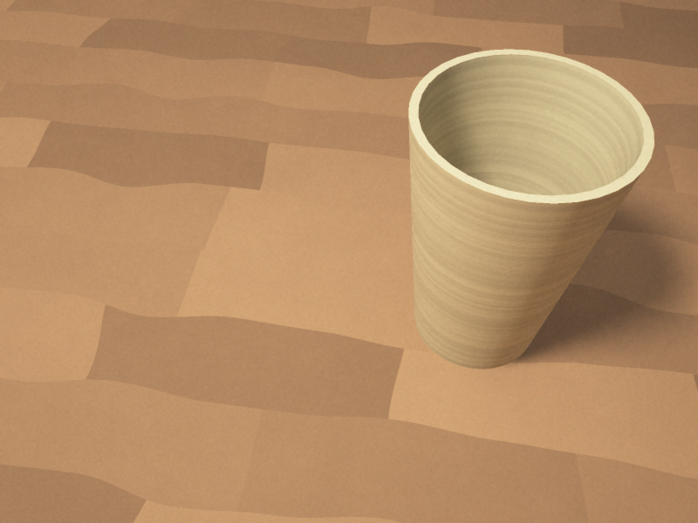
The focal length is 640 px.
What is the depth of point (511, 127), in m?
0.24
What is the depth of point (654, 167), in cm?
34.3
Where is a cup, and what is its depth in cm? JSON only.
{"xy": [498, 234], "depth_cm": 18.9}
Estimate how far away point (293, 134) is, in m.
0.36
